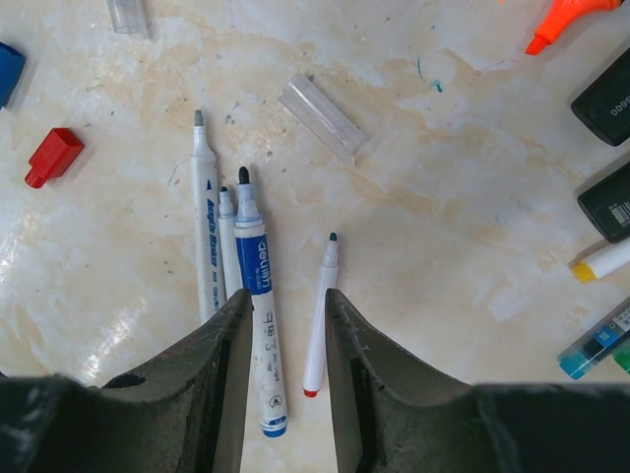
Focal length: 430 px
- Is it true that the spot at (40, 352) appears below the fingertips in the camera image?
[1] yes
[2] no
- [1]
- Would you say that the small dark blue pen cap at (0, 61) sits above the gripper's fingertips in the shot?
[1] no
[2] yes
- [2]
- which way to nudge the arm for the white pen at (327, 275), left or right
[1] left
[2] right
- [2]
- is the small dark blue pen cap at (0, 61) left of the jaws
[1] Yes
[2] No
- [1]
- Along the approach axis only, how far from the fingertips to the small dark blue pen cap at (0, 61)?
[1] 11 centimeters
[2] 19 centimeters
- [1]
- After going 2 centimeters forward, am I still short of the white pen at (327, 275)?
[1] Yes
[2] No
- [1]
